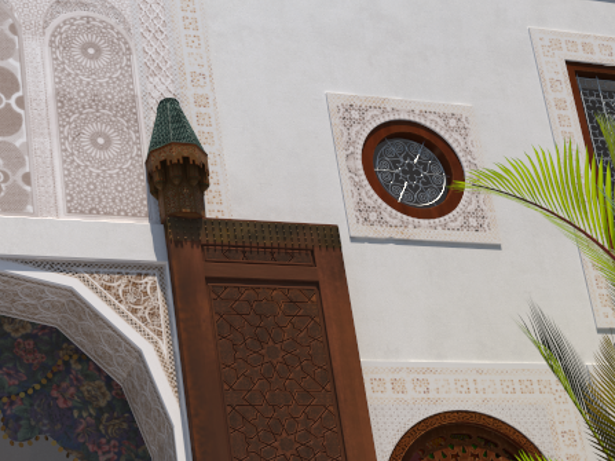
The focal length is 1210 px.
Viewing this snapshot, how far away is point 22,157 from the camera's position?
3.78 metres

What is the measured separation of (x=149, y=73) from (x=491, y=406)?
1.55 m

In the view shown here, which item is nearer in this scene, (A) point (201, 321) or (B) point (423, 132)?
(A) point (201, 321)

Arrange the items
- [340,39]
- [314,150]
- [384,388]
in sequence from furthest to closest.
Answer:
[340,39] > [314,150] > [384,388]

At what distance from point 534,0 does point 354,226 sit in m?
1.37

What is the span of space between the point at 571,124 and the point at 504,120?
28 cm

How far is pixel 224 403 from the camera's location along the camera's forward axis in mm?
3529

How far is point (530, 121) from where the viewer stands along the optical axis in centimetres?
464

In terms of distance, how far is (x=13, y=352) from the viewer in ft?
12.2

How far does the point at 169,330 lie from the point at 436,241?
104cm

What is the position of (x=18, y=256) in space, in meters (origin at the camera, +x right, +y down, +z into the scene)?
(-0.85, 0.07, 3.59)

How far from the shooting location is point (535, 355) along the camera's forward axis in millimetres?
4124

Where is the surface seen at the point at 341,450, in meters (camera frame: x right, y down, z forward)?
(0.11, 0.65, 3.59)

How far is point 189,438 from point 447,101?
5.56 ft

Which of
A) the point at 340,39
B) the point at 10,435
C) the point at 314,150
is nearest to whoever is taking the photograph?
the point at 10,435

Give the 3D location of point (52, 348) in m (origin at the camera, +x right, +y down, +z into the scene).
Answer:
(-0.80, 0.36, 3.78)

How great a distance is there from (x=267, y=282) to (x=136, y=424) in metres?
0.61

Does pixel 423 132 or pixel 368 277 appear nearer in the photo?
pixel 368 277

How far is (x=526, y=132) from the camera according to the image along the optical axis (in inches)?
181

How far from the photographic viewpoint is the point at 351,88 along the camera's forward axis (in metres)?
4.41

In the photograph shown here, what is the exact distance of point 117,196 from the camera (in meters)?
3.83

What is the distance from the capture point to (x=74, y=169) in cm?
382

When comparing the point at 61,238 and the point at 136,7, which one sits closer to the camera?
the point at 61,238
